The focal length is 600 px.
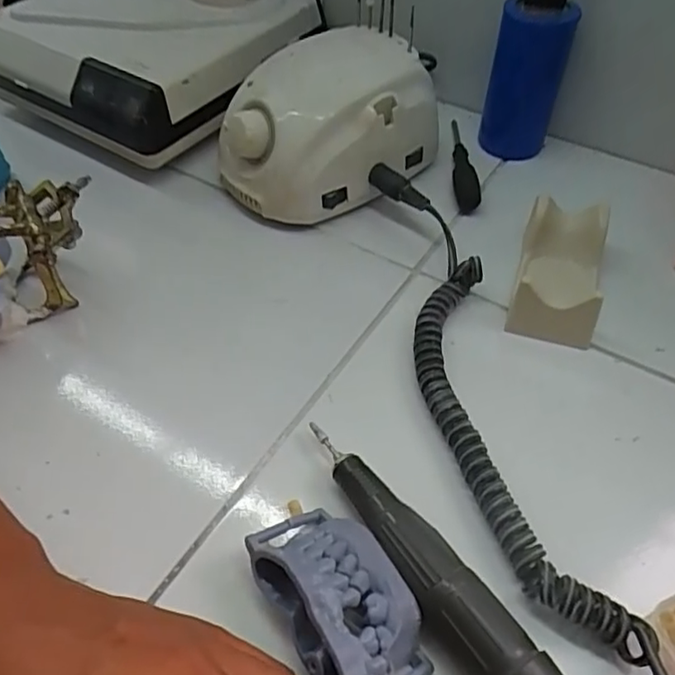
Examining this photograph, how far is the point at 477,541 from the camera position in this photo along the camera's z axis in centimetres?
27.9

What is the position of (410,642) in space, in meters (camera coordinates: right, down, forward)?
(0.028, 0.119, 0.233)

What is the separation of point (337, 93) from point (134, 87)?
0.128 meters

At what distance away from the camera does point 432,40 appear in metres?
0.413

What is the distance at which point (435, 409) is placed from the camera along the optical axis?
300 mm

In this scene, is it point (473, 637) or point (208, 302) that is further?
point (208, 302)

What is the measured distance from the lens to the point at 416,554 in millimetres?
245

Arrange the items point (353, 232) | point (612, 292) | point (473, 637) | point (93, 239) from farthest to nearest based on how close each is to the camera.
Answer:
1. point (93, 239)
2. point (353, 232)
3. point (612, 292)
4. point (473, 637)

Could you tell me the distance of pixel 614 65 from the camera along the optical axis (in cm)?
47.3

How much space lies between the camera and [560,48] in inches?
15.14

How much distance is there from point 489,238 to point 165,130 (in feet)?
0.743

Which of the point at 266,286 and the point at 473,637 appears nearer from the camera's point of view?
the point at 473,637

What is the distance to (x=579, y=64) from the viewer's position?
1.490 ft

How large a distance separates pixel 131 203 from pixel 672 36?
447 mm

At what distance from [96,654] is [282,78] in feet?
0.985

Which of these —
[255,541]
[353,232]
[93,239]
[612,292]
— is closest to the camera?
[255,541]

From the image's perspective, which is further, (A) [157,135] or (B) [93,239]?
(B) [93,239]

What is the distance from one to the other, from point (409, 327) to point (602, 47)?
0.291 m

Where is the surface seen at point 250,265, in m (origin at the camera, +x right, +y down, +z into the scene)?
(-0.063, -0.052, 0.435)

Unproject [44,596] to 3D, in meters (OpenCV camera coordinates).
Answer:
(-0.105, 0.092, 0.213)

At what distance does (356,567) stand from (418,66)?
305mm

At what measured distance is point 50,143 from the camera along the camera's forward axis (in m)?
0.453

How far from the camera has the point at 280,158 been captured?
0.361 m
